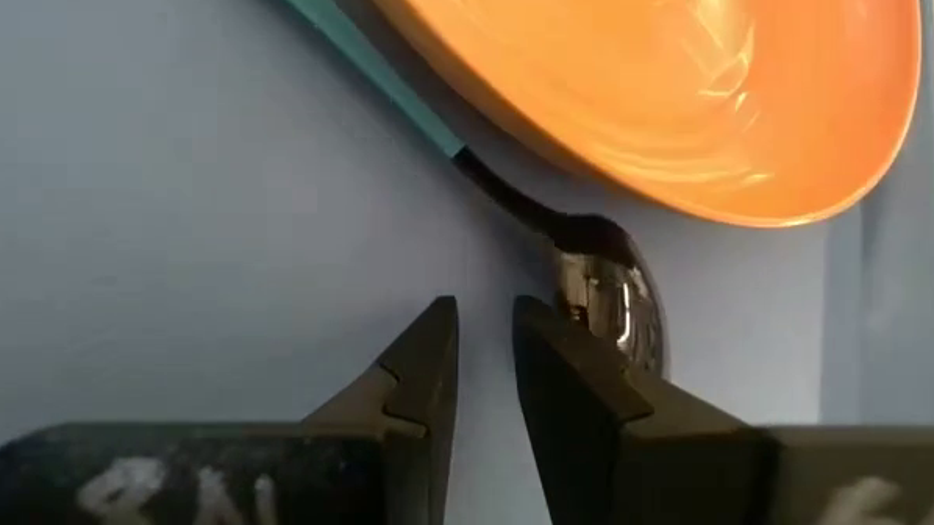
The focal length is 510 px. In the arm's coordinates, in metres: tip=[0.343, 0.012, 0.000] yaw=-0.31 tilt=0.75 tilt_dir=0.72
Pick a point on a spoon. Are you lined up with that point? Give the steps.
Spoon: pixel (606, 282)
Going straight down, the gripper lands at: (462, 333)
Offset right in the image ≈ 0.029 m
Offset up in the image ≈ 0.011 m
Image right, in the arm's axes = (cos(yaw), sin(yaw)) = (cos(-0.31), sin(-0.31)) = (0.952, -0.305)
Image up, in the arm's axes = (-sin(yaw), cos(yaw)) = (0.305, 0.952)
Move = offset right · image right + offset up · image up = 0.029 · (0.952, -0.305) + 0.011 · (0.305, 0.952) = (0.031, 0.002) m
Target = tip + move = (0.343, 0.012) + (0.031, 0.002) = (0.374, 0.014) m
Distance to move = √(0.031² + 0.002²) = 0.031 m
Lined up (within 0.02 m)? 0.031 ≥ 0.02, so no
